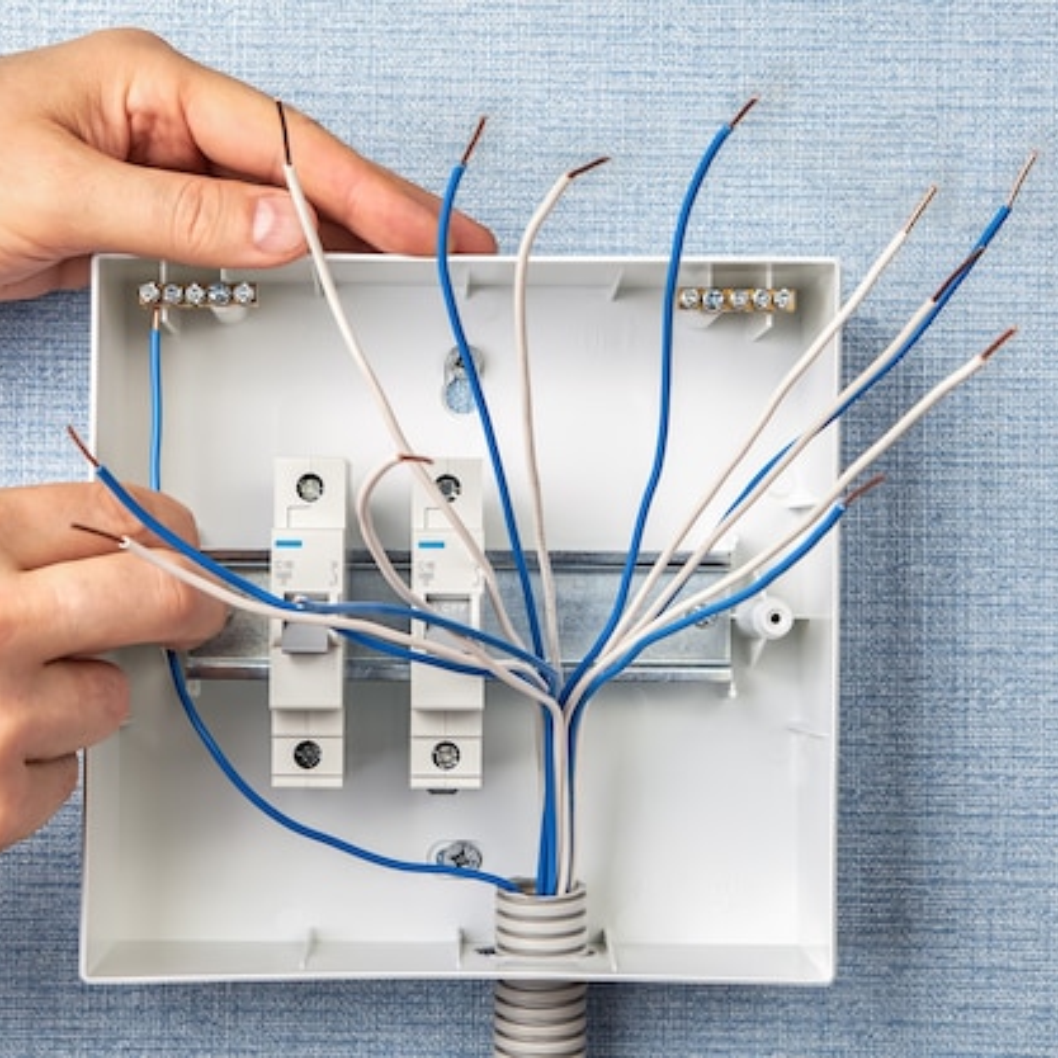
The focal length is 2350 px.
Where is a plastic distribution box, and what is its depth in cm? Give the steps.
Pixel: (645, 739)
Opposite edges: (391, 973), (574, 262)
Size in the image = √((574 - 391)² + (973 - 262)²) = 734 px
Actual size ≈ 18.8 cm
Distance = focal length · actual size / size in the image = 2350 · 18.8 / 734 = 60.2 cm
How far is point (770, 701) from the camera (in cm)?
59.9
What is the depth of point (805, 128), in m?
0.632
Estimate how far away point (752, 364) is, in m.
0.602
